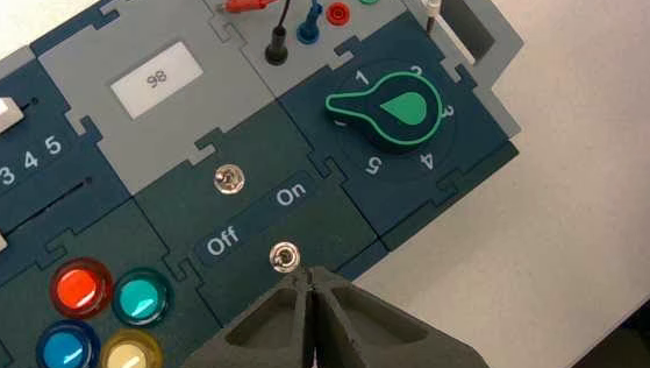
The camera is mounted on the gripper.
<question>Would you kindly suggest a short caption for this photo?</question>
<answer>Gripper above a control panel</answer>
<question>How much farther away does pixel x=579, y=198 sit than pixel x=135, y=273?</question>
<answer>About 147 millimeters.</answer>
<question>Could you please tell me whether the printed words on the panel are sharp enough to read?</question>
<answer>Yes, they are readable</answer>
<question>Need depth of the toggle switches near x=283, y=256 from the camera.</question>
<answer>About 280 millimeters.</answer>
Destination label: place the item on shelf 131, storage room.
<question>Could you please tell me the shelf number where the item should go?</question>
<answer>Shelf 131</answer>
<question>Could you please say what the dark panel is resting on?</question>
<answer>A pale, light-coloured surface</answer>
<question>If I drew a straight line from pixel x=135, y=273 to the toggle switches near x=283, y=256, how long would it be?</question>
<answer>About 81 millimeters.</answer>
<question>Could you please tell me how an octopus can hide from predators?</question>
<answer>An octopus can change its colour and skin texture to blend in with its surroundings.</answer>
